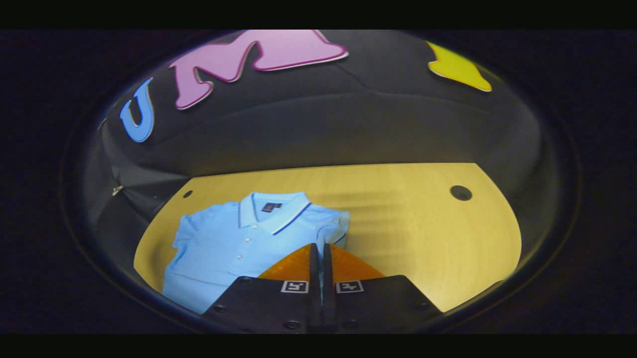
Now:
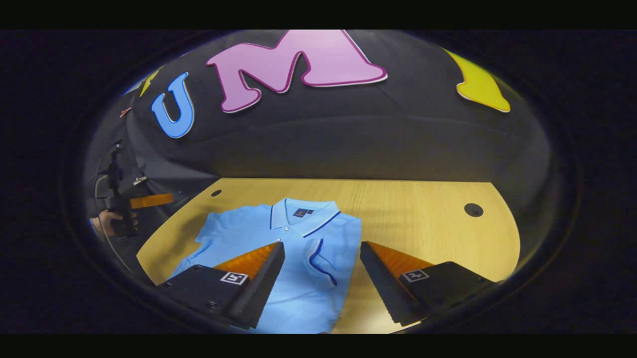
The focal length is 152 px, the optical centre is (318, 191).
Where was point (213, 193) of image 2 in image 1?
[185, 195]
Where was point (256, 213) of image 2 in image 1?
[224, 212]
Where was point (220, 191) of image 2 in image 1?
[191, 191]
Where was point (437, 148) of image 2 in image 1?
[416, 126]
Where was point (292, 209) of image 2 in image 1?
[260, 203]
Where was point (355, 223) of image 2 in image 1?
[328, 214]
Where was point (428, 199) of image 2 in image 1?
[410, 182]
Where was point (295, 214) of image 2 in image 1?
[264, 209]
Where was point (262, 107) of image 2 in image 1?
[214, 98]
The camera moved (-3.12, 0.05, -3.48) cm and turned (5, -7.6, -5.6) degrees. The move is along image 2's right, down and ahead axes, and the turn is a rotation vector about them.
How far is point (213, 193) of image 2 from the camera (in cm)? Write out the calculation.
Match in image 1: (185, 195)
Lens distortion: too large to triangulate
Estimated depth ≈ 54.5 cm
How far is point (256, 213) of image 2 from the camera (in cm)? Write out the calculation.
Match in image 1: (224, 212)
Lens distortion: too large to triangulate
Estimated depth ≈ 40.2 cm
